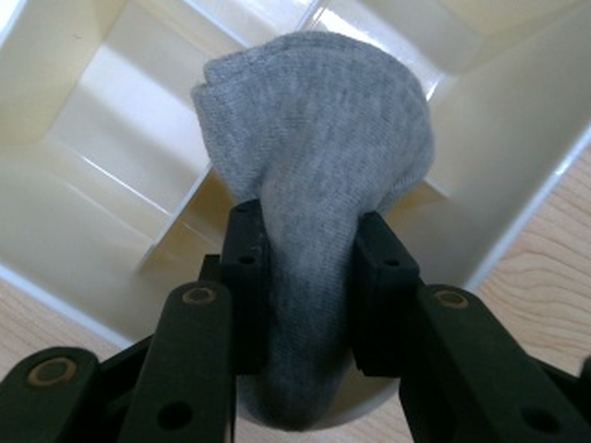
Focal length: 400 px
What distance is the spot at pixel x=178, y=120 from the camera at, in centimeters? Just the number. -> 14.4
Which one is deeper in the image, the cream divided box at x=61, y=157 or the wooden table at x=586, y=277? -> wooden table
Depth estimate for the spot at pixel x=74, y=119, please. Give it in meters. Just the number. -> 0.139
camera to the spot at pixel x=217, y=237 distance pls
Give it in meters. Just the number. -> 0.154
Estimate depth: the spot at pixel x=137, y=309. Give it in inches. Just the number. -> 3.7
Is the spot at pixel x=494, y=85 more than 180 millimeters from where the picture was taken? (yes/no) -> No
